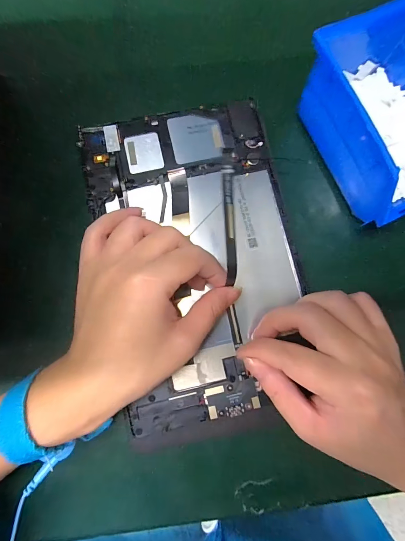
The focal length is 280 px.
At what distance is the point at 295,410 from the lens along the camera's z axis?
178 millimetres

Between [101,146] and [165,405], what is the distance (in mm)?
208

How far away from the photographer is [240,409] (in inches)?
7.90

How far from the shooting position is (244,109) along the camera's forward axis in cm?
23.5

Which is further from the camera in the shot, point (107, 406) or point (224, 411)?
point (224, 411)

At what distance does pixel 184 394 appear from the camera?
0.20 metres

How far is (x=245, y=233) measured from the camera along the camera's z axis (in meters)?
0.23

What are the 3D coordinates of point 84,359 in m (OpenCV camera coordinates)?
(-0.069, 0.052, 0.164)

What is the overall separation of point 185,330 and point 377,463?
0.14 meters

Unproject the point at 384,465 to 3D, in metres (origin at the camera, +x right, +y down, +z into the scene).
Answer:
(0.109, 0.117, 0.169)

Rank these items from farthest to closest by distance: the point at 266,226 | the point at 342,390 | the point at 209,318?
the point at 266,226 > the point at 209,318 > the point at 342,390

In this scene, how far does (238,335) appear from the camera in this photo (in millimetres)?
211

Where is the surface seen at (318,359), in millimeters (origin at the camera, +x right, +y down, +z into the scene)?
(68, 52, 164)

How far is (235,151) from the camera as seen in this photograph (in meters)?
0.23

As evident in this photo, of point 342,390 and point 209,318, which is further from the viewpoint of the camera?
point 209,318

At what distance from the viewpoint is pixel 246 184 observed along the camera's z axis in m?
0.23

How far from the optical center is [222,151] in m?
0.23

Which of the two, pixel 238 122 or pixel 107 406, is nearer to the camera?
pixel 107 406

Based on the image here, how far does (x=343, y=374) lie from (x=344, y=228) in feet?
0.51

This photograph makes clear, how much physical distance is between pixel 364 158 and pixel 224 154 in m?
0.11

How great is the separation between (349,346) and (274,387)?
0.05 m

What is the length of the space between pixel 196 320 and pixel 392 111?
25.4 cm

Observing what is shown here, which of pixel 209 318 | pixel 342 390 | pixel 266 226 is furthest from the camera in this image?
pixel 266 226
